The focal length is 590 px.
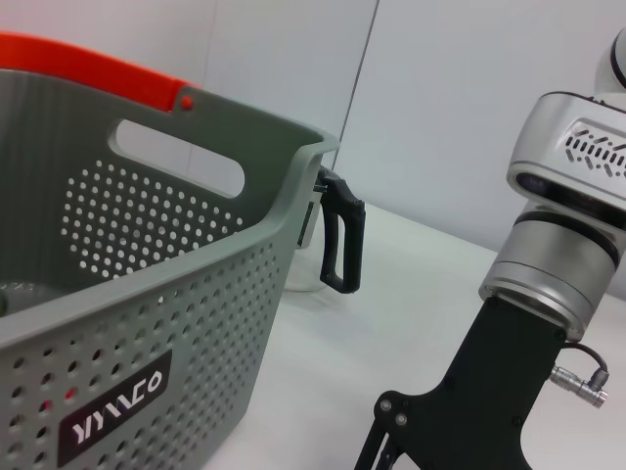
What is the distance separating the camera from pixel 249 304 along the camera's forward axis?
0.309 metres

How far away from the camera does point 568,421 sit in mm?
496

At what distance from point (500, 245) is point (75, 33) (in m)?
0.675

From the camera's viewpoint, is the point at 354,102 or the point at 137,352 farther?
the point at 354,102

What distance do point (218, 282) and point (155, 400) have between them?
0.055 m

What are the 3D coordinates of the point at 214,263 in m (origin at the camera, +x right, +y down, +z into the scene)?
(-0.039, 0.011, 0.250)

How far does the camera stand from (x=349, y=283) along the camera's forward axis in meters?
0.566

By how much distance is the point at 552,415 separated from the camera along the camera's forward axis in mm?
498

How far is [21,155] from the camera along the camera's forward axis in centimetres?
42.9

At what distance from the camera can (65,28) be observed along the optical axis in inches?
18.66

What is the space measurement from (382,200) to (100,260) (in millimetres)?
603

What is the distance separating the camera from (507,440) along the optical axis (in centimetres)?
27.7

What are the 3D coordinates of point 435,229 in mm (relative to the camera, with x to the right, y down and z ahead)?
(206, -15, 954)

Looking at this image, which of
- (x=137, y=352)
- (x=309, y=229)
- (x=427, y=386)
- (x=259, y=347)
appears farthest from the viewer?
(x=309, y=229)

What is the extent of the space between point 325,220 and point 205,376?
1.013 feet

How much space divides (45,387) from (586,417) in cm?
46.5

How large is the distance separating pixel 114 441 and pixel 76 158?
0.862 feet

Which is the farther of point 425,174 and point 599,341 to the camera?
point 425,174

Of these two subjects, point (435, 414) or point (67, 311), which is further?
point (435, 414)

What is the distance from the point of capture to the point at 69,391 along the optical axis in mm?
195

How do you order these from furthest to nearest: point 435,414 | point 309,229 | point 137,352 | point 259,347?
point 309,229, point 259,347, point 435,414, point 137,352

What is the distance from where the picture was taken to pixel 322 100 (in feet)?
2.910

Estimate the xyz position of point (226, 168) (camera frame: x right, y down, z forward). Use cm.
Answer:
(-9.9, -8.6, 73.3)
